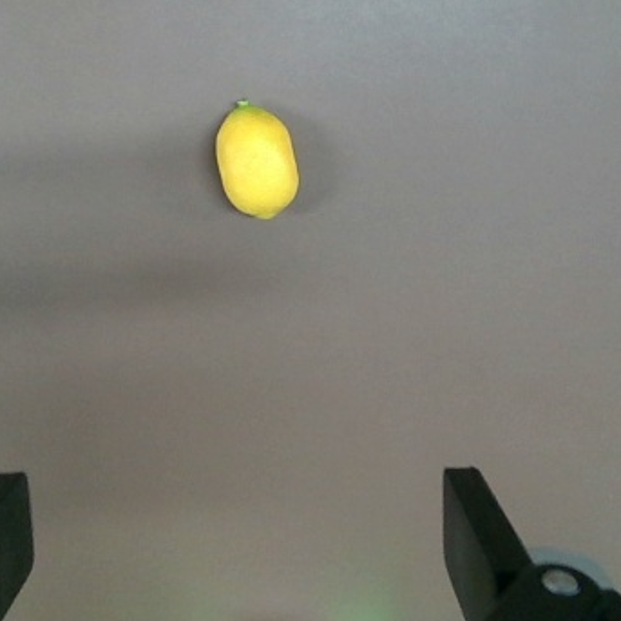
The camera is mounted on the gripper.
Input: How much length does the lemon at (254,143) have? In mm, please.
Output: That's around 95 millimetres.
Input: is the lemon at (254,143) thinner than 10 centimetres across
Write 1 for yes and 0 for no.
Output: 1
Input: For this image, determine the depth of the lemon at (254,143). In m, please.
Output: Maybe 0.524 metres.
